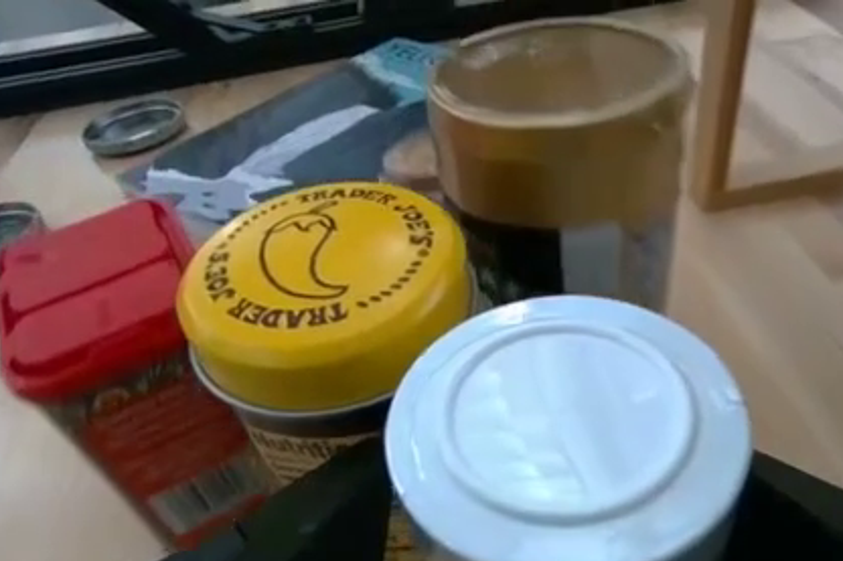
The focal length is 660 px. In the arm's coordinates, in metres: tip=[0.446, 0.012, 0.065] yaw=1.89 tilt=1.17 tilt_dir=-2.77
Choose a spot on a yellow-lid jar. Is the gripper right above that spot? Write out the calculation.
Yellow-lid jar: at (325, 284)
Spot straight below the gripper: (554, 475)
Gap right in the image ≈ -0.036 m
Gap up in the image ≈ 0.026 m
Image right, in the arm's axes = (cos(yaw), sin(yaw)) = (cos(1.89), sin(1.89)) = (-0.314, 0.949)
Image up, in the arm's axes = (-sin(yaw), cos(yaw)) = (-0.949, -0.314)
Move = gap right × image right + gap up × image up = -0.036 × (-0.314, 0.949) + 0.026 × (-0.949, -0.314) = (-0.013, -0.042) m
Goal = tip + move = (0.446, 0.012) + (-0.013, -0.042) = (0.433, -0.030) m
Length of the move = √((-0.013)² + (-0.042)²) = 0.044 m
Lined up (within 0.02 m)? 0.044 ≥ 0.02, so no
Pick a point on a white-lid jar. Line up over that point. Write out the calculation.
White-lid jar: at (533, 406)
Spot straight below the gripper: (554, 475)
Gap right in the image ≈ -0.001 m
Gap up in the image ≈ -0.010 m, ignoring height (the point only appears above the landing spot because of the viewpoint)
Image right, in the arm's axes = (cos(yaw), sin(yaw)) = (cos(1.89), sin(1.89)) = (-0.314, 0.949)
Image up, in the arm's axes = (-sin(yaw), cos(yaw)) = (-0.949, -0.314)
Move = gap right × image right + gap up × image up = -0.001 × (-0.314, 0.949) + (-0.010) × (-0.949, -0.314) = (0.010, 0.002) m
Goal = tip + move = (0.446, 0.012) + (0.010, 0.002) = (0.456, 0.014) m
Length of the move = √(0.010² + 0.002²) = 0.010 m
Lined up to begin with (within 0.02 m)? 0.010 < 0.02, so yes
